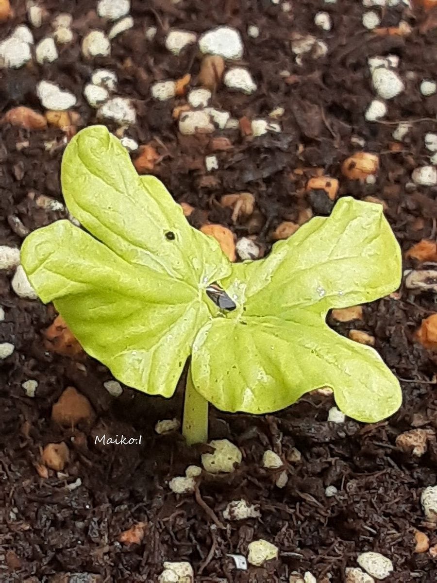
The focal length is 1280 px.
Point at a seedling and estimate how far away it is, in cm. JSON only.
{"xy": [208, 295], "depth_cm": 17.8}
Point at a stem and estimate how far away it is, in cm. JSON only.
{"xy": [194, 414], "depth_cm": 17.9}
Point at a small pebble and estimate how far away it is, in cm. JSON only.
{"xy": [222, 42], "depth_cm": 22.3}
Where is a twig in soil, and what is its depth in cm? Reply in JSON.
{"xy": [207, 509], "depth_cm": 17.5}
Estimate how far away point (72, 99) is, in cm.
21.6
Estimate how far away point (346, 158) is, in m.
0.216
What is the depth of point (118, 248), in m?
0.167
